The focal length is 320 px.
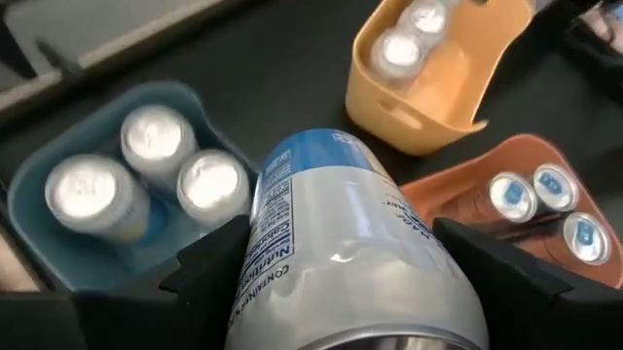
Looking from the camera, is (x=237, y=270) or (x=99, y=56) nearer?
(x=237, y=270)

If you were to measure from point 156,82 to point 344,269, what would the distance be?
45.7cm

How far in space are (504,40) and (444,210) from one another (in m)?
0.294

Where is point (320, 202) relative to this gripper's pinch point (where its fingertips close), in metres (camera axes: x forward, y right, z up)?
(-0.025, -0.008, 0.012)

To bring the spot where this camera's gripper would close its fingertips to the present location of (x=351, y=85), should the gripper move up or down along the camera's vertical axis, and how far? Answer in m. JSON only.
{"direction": "up", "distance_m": 0.135}

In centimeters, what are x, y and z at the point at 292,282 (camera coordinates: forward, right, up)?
(6.5, -0.5, -2.2)

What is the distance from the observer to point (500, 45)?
1.569 feet

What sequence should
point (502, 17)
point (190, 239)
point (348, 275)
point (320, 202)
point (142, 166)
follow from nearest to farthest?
point (348, 275) → point (320, 202) → point (142, 166) → point (190, 239) → point (502, 17)

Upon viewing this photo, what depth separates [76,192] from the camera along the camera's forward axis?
0.244 m

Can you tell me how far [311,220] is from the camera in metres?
0.079

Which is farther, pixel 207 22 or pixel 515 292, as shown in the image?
pixel 207 22

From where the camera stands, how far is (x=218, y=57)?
1.536 ft

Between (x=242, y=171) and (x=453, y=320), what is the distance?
0.247 metres

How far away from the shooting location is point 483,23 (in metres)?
0.504

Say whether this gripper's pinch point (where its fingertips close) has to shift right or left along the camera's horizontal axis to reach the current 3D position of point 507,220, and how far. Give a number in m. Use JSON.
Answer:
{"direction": "right", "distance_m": 0.181}

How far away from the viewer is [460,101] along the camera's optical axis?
1.638 ft

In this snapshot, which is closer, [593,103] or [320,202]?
[320,202]

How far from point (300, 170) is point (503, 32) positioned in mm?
527

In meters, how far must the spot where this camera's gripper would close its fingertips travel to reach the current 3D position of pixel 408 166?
0.381

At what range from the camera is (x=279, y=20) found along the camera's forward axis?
0.517 metres

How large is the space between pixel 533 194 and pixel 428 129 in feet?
0.420

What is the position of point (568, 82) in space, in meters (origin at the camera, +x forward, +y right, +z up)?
(0.595, 0.485, 0.183)

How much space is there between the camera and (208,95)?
0.443 m

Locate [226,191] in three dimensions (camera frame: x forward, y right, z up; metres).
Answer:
(0.275, -0.077, -0.012)

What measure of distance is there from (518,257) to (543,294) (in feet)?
0.048

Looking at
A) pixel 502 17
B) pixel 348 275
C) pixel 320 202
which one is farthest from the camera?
pixel 502 17

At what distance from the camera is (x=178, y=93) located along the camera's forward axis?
0.304 meters
